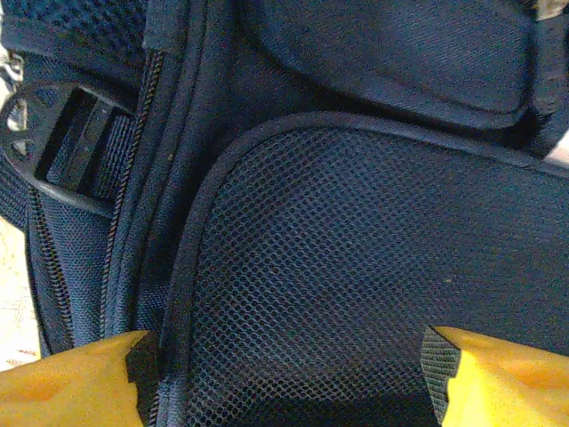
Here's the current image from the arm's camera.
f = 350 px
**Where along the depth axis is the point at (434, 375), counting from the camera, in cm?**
8.7 cm

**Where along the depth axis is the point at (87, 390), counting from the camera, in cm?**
6.3 cm

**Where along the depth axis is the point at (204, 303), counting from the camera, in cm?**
9.7 cm

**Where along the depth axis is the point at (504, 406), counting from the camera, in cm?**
6.0 cm

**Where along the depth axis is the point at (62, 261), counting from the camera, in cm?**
10.9 cm

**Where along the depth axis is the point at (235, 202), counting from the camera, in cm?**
10.0 cm

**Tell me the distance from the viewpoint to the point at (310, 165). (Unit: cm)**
10.9 cm

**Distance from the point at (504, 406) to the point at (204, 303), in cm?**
7.2 cm

